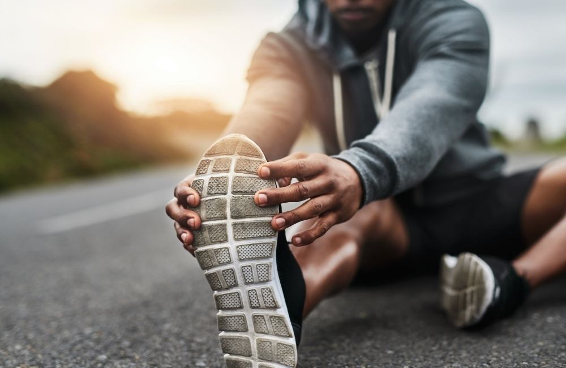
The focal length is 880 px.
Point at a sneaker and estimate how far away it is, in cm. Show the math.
Location: (479, 289)
Opposite edges: (440, 286), (527, 292)
Apparent size = √((527 − 440)² + (292 − 286)²) = 87 px
Actual size ≈ 16.9 cm
Depth = focal length × actual size ÷ apparent size = 880 × 16.9 ÷ 87 = 170.9 cm
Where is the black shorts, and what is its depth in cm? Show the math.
Location: (470, 222)
Opposite edges: (402, 260), (539, 170)
Apparent size = √((539 − 402)² + (260 − 170)²) = 164 px
Actual size ≈ 36.9 cm
Depth = focal length × actual size ÷ apparent size = 880 × 36.9 ÷ 164 = 198.0 cm
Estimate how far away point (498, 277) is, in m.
1.683
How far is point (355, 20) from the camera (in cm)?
187.5
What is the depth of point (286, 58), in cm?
192.2
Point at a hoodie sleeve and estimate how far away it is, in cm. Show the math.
Location: (426, 103)
Opposite edges: (367, 203), (477, 9)
Apparent size = √((477 − 367)² + (203 − 9)²) = 223 px
Actual size ≈ 42.2 cm
Depth = focal length × actual size ÷ apparent size = 880 × 42.2 ÷ 223 = 166.5 cm
